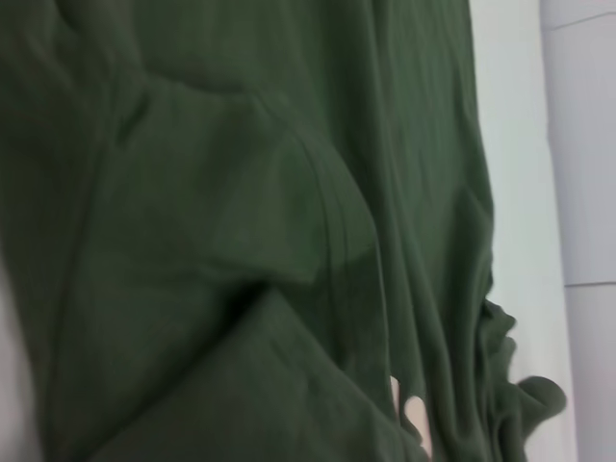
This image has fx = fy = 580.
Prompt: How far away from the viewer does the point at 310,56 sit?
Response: 25.2 cm, roughly.

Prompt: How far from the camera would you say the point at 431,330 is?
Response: Estimated at 31.1 cm.

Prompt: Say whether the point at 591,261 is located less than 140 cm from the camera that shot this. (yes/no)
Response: yes

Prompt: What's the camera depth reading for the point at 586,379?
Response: Close to 78.1 cm.

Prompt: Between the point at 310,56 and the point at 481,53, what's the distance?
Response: About 34.0 cm, straight-line.

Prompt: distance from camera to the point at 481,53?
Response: About 53.9 cm from the camera.

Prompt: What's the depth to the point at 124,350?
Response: It's about 14.3 cm away.

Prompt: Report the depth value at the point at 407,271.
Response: It's 29.4 cm away.

